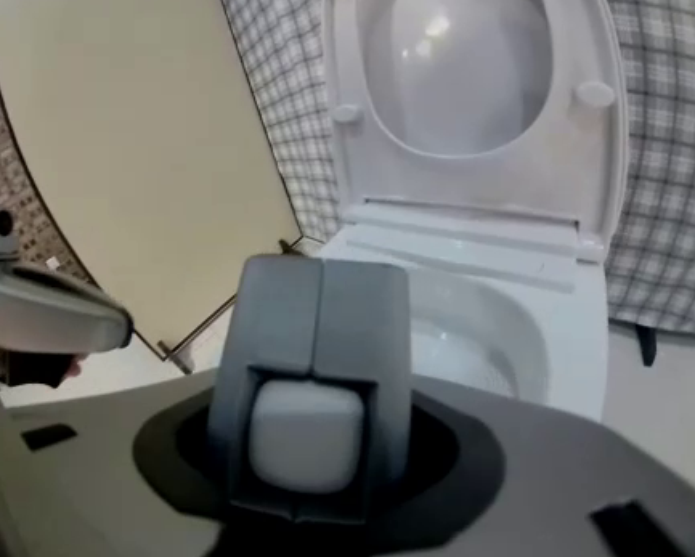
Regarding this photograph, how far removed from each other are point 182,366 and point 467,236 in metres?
0.931

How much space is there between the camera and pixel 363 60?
244mm

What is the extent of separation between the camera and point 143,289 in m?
0.666

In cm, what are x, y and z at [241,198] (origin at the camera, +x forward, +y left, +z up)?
(92.6, 44.8, 33.7)

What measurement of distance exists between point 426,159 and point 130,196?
34.07 inches

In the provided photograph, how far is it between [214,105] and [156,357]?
3.461 ft

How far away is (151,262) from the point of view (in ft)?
2.223

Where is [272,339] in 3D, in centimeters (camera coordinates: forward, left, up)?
(5.5, 1.7, -1.5)

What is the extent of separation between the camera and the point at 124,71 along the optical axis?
406mm

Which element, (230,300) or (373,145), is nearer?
(373,145)

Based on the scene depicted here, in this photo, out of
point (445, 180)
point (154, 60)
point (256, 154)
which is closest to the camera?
point (445, 180)

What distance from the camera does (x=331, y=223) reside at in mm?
993

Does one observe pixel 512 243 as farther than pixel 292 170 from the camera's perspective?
No

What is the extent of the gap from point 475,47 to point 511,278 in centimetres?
28.5

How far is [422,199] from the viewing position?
32.9cm

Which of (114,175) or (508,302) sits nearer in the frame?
(508,302)

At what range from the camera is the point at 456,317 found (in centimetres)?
32.4

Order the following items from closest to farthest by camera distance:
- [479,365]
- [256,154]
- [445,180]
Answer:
[445,180] < [479,365] < [256,154]

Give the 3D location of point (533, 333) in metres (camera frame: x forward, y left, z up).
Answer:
(0.211, -0.180, -0.056)

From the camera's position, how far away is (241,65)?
2.376 ft

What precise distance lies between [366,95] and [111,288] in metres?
0.887

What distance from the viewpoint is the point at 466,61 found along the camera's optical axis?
22.6 centimetres

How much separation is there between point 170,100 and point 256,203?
54.5 centimetres
